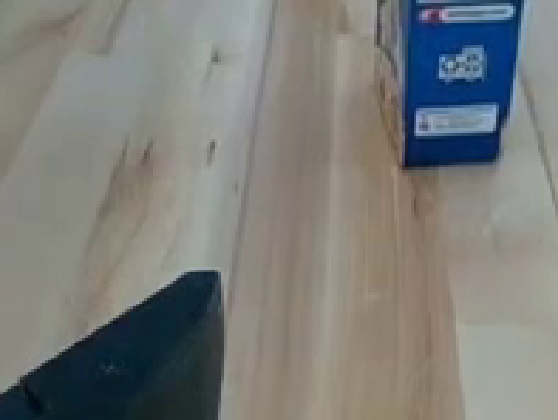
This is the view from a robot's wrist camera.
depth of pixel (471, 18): 34 cm
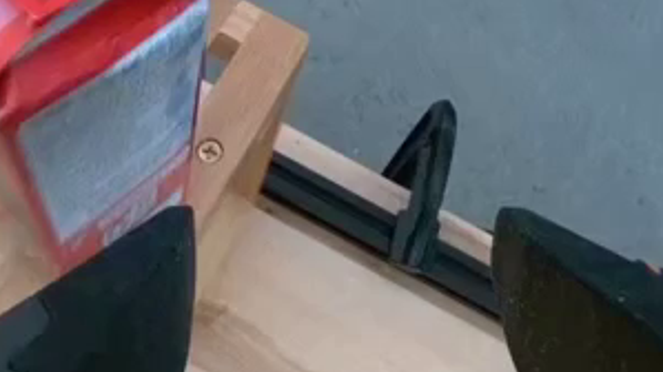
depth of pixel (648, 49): 143 cm
